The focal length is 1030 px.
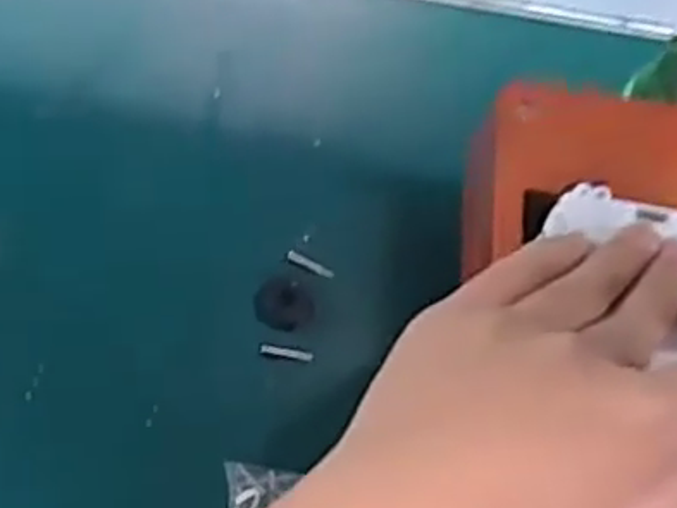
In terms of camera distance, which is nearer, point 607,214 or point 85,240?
point 607,214

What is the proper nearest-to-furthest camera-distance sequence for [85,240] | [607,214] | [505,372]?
[505,372], [607,214], [85,240]

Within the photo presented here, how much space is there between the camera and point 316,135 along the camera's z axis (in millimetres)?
430

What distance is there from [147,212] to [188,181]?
0.022m

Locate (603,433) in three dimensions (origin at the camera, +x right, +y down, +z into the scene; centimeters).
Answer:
(6.3, 4.3, 26.6)

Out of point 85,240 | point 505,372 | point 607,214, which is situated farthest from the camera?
point 85,240

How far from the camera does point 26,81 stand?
0.409 meters

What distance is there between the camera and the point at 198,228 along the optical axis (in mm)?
402

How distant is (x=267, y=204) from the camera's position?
412mm

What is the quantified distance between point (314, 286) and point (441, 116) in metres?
0.095

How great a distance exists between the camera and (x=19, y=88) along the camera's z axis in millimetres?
407

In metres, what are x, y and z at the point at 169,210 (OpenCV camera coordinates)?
(-0.067, -0.017, 0.402)

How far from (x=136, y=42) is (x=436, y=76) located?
128 mm

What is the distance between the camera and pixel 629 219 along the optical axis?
1.127 feet

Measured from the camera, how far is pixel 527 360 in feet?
0.900

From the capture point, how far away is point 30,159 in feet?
1.306

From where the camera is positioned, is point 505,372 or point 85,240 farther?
point 85,240

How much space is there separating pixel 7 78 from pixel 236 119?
0.319ft

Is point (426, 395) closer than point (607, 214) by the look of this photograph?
Yes

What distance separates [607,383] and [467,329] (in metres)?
0.036

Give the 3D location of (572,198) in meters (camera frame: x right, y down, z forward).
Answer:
(0.074, -0.019, 0.348)

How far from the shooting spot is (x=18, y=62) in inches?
16.16

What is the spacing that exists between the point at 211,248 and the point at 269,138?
58mm
